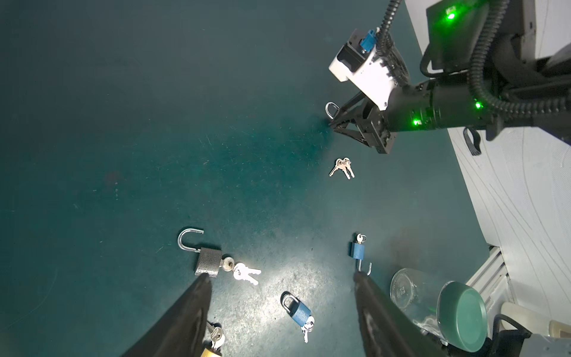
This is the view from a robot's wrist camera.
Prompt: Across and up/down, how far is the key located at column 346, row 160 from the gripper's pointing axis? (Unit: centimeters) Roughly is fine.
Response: right by 13 centimeters, then down by 7 centimeters

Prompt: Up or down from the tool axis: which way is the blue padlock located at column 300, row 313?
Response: down

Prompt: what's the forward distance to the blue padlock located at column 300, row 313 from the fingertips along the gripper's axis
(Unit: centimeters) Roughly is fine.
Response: roughly 12 centimeters

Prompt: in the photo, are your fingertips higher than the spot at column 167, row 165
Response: no

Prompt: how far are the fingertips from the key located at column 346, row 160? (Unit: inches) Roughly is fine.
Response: roughly 13 inches

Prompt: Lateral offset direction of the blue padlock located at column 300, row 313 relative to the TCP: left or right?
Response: right

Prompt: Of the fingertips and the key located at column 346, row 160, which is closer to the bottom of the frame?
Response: the fingertips

